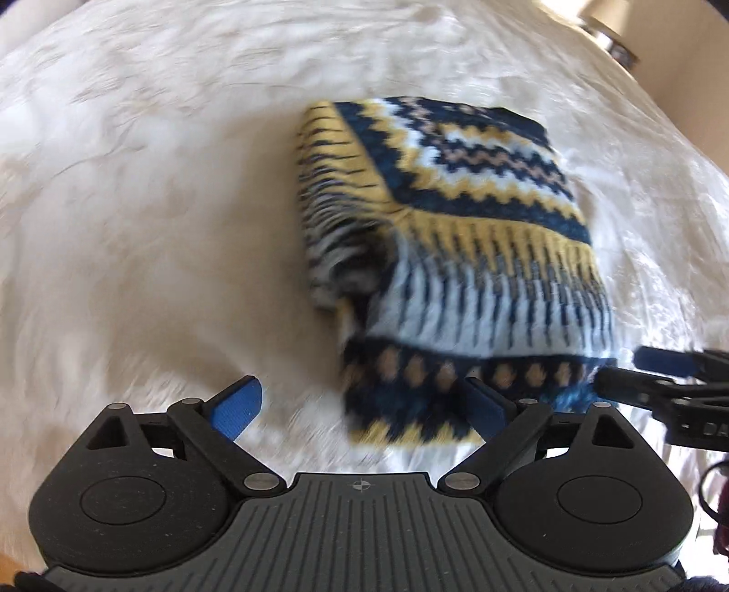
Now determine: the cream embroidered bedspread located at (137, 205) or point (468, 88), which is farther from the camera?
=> Point (468, 88).
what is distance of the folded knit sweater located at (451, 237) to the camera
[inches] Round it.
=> 7in.
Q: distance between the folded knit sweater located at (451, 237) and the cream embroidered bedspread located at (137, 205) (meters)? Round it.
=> 0.19m.
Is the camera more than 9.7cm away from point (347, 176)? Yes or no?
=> Yes.
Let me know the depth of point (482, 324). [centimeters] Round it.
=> 15cm.
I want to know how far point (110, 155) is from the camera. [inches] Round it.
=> 7in.
